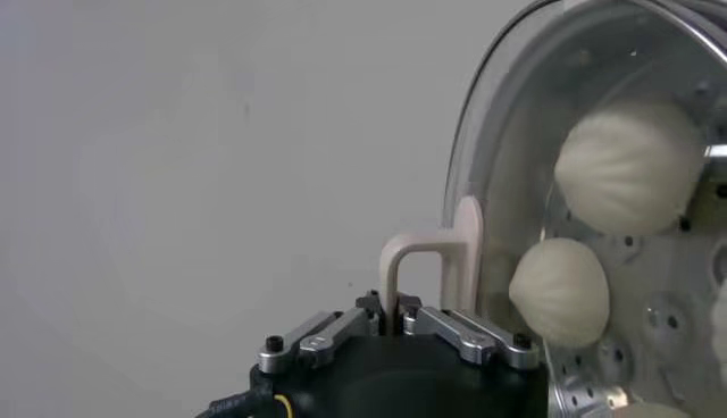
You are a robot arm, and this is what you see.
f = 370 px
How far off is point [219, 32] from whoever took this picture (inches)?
It's 18.3 in away.

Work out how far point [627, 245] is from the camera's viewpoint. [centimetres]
Looks like 23.2 cm.

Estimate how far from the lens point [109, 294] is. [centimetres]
Point [109, 294] sits about 49.1 cm away.

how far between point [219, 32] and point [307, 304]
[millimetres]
Straight line: 367 mm.

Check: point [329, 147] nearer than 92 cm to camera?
Yes.

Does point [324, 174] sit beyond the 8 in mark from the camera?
Yes.

